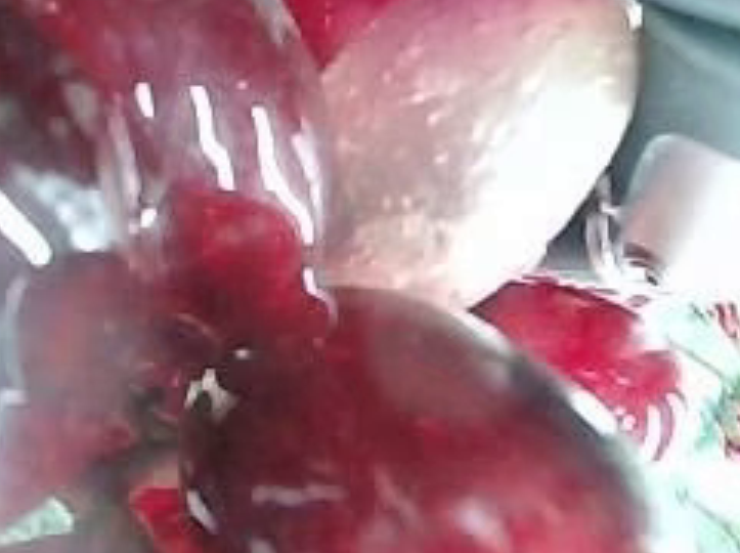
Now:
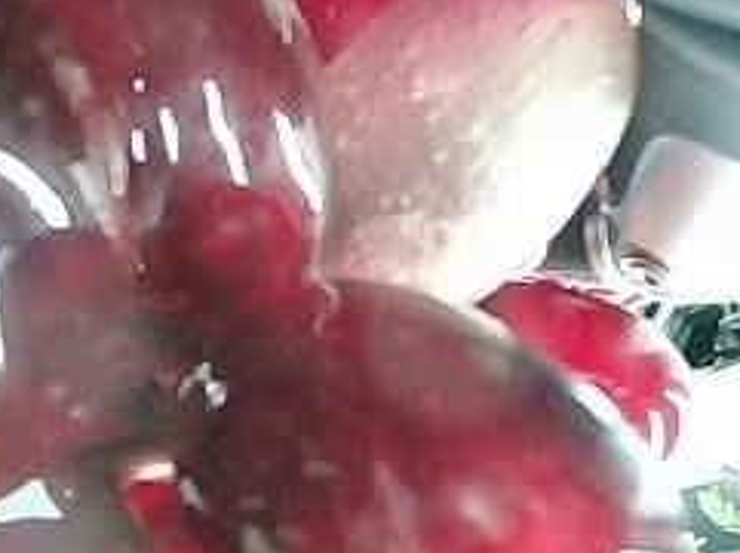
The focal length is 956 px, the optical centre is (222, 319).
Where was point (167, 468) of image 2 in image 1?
moved
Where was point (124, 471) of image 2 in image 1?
moved
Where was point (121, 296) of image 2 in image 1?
moved
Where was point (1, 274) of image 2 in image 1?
moved
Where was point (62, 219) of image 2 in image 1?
moved
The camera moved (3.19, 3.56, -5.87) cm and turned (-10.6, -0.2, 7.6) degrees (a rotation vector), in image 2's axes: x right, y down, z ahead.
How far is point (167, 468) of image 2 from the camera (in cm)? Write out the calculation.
Same point in image 1: it moved, so can't triangulate
Depth ≈ 8.6 cm
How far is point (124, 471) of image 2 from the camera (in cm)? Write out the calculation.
Same point in image 1: it moved, so can't triangulate
Depth ≈ 8.5 cm
